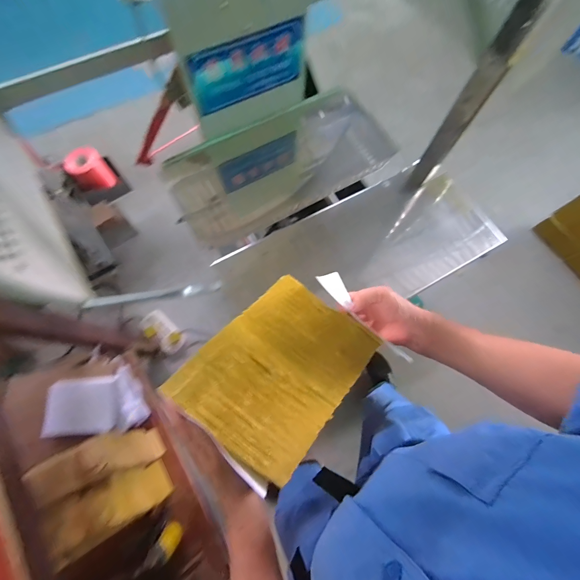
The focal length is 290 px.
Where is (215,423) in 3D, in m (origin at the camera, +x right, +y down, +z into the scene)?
(-0.076, 0.137, 0.299)

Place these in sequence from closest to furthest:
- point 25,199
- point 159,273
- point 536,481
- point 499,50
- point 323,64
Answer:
point 536,481 → point 499,50 → point 25,199 → point 159,273 → point 323,64

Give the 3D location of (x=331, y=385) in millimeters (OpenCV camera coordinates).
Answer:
(50, 114, 350)

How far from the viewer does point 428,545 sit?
0.647ft

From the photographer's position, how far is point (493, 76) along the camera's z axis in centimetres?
43.2

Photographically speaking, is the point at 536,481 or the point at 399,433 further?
the point at 399,433

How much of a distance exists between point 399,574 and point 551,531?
9.7cm

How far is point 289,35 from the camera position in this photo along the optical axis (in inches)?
21.43

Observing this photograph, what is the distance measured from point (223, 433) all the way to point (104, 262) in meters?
1.138

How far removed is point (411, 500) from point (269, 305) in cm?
23.9

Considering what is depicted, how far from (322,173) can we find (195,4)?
0.480 metres

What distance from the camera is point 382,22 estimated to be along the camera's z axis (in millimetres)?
1659

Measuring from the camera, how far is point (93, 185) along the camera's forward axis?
127.8cm

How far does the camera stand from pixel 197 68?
0.534m

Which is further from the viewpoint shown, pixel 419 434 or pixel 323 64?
pixel 323 64

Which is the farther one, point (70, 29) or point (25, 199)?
point (70, 29)

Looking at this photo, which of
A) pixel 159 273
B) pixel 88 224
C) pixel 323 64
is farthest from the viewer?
pixel 323 64

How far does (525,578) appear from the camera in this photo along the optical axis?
153 millimetres

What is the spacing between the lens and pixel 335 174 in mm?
820

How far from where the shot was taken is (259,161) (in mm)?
797

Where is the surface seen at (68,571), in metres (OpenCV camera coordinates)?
(-0.469, 0.596, 0.617)

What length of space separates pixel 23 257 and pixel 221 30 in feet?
2.279

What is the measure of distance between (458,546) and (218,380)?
23.7 cm
